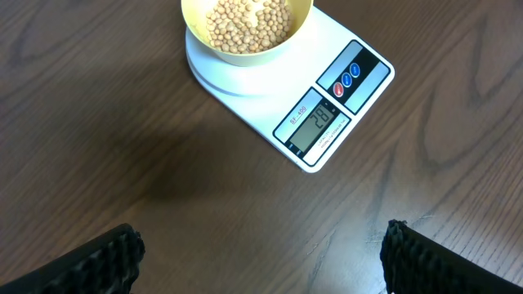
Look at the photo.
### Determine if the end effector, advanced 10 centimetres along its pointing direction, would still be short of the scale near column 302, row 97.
yes

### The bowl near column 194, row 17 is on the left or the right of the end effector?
left

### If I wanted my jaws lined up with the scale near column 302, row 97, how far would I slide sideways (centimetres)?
right by 4.2 centimetres

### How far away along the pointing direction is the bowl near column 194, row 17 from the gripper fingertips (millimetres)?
209 millimetres

